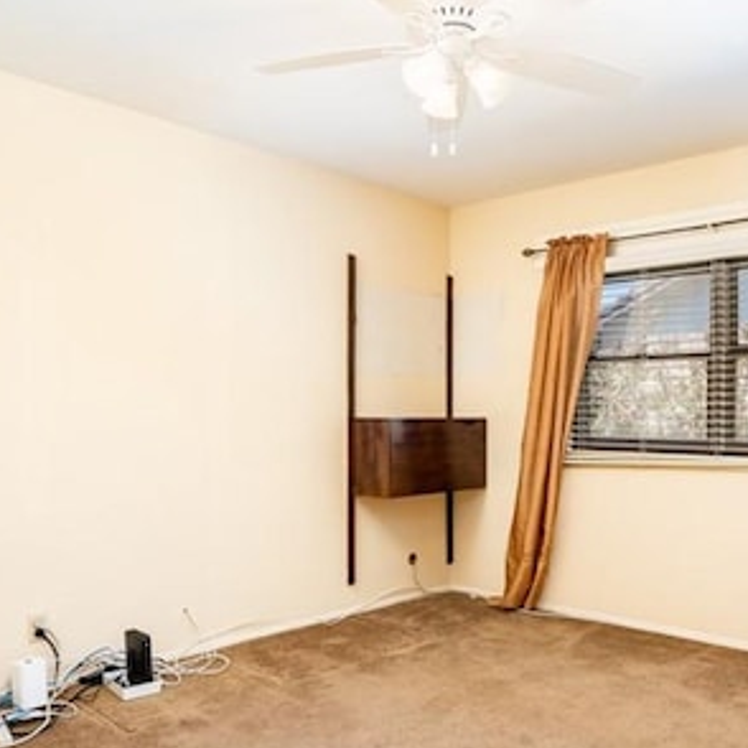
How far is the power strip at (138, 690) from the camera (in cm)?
318.9
